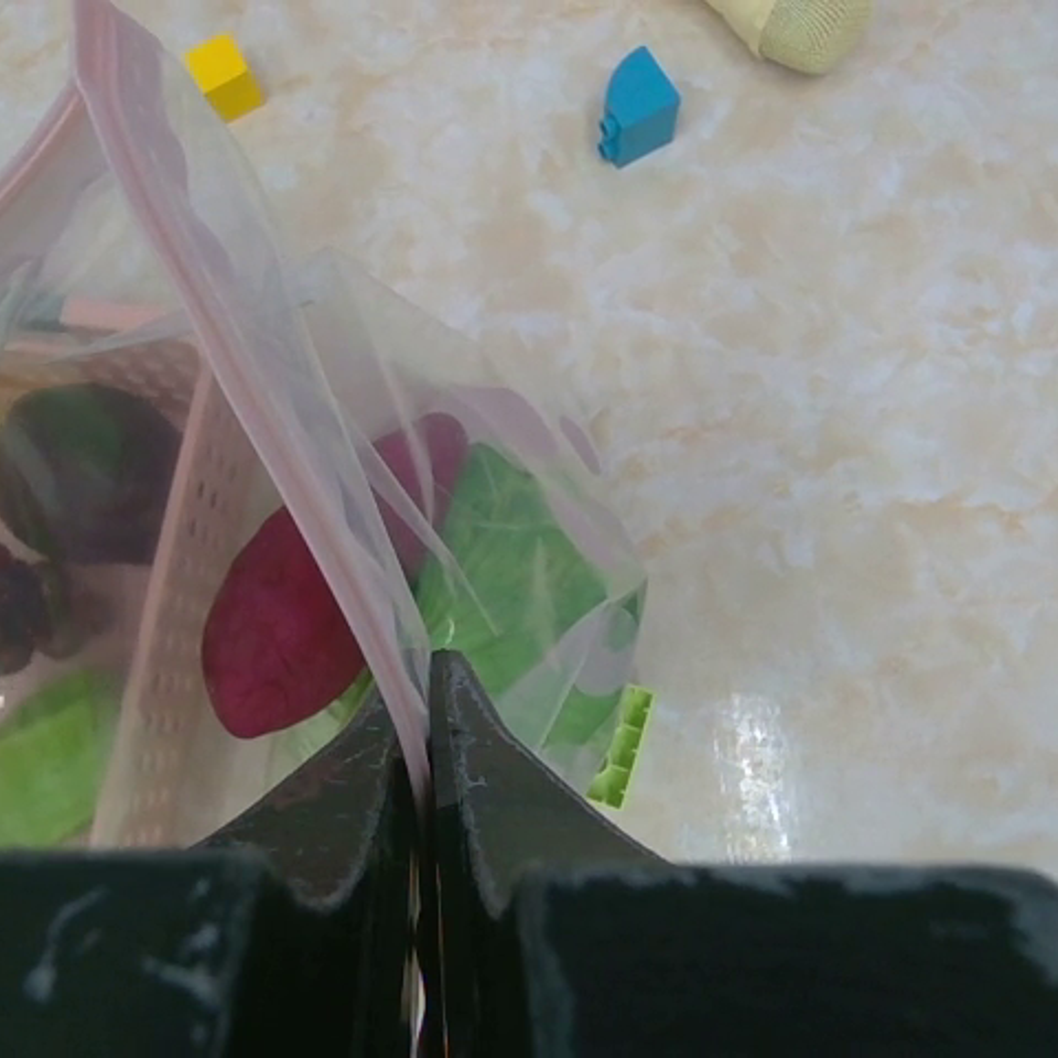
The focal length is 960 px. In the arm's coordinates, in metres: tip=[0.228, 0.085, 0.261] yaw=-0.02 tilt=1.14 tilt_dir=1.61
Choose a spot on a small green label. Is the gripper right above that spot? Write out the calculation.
Small green label: pixel (624, 748)
Spot straight below the gripper: (429, 666)
Error right in the image ≈ 0.045 m
Error up in the image ≈ -0.001 m
Image right, in the arm's axes = (cos(yaw), sin(yaw)) = (cos(-0.02), sin(-0.02)) = (1.000, -0.020)
Image up, in the arm's axes = (-sin(yaw), cos(yaw)) = (0.020, 1.000)
Move = error right * image right + error up * image up = 0.045 * (1.000, -0.020) + (-0.001) * (0.020, 1.000) = (0.045, -0.002) m
New position = tip + move = (0.228, 0.085) + (0.045, -0.002) = (0.273, 0.083) m
Distance to move = sqrt(0.045^2 + (-0.002)^2) = 0.045 m
Lined up (within 0.02 m)? 0.045 >= 0.02, so no
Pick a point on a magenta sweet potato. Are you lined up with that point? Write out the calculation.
Magenta sweet potato: pixel (278, 629)
Spot straight below the gripper: (429, 666)
Error right in the image ≈ -0.057 m
Error up in the image ≈ 0.025 m
Image right, in the arm's axes = (cos(yaw), sin(yaw)) = (cos(-0.02), sin(-0.02)) = (1.000, -0.020)
Image up, in the arm's axes = (-sin(yaw), cos(yaw)) = (0.020, 1.000)
Move = error right * image right + error up * image up = -0.057 * (1.000, -0.020) + 0.025 * (0.020, 1.000) = (-0.057, 0.026) m
New position = tip + move = (0.228, 0.085) + (-0.057, 0.026) = (0.171, 0.111) m
Distance to move = sqrt((-0.057)^2 + 0.026^2) = 0.063 m
Lined up (within 0.02 m)? 0.063 >= 0.02, so no
